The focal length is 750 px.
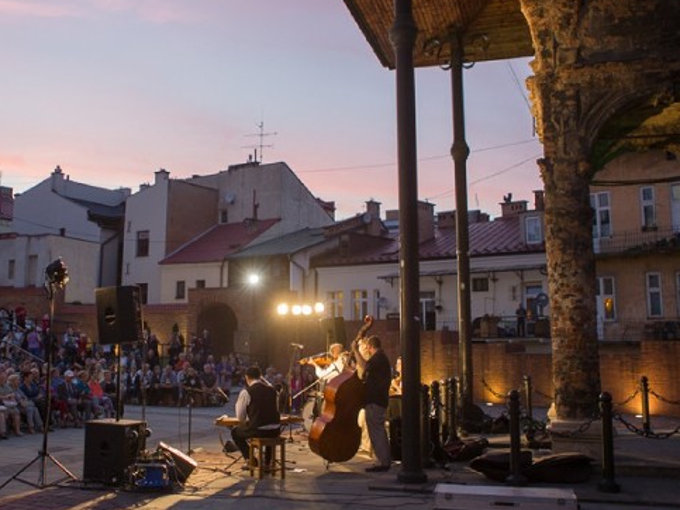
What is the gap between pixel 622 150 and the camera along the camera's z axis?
13.2 m

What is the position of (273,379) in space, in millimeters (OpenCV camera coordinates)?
(-2107, 3871, 23492)

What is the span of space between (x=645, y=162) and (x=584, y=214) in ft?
68.8

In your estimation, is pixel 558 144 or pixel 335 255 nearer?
pixel 558 144

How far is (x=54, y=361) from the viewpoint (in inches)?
991

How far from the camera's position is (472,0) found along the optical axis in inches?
600

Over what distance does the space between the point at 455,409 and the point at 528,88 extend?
553 cm

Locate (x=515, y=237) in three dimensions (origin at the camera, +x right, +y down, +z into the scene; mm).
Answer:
(7724, -835, 34298)

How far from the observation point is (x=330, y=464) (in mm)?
11386

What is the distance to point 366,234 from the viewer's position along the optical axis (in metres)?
39.6

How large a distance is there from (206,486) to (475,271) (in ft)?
82.4

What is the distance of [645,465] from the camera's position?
9767 millimetres

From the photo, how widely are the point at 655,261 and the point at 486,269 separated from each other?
20.8ft

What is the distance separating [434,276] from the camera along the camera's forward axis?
1350 inches

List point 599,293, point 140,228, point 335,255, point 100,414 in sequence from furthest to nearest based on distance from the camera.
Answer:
point 140,228, point 335,255, point 599,293, point 100,414

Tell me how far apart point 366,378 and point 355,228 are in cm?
2961

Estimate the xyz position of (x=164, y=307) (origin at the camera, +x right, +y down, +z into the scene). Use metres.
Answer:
(-9.24, 2.77, 38.51)

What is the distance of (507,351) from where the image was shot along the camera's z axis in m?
25.4

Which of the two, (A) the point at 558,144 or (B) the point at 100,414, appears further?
(B) the point at 100,414

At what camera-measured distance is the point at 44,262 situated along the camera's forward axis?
40.4 m

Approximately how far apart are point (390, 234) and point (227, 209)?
11.2 metres

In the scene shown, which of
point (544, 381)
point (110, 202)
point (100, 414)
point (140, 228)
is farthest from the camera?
point (110, 202)

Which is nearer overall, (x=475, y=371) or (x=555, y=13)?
(x=555, y=13)
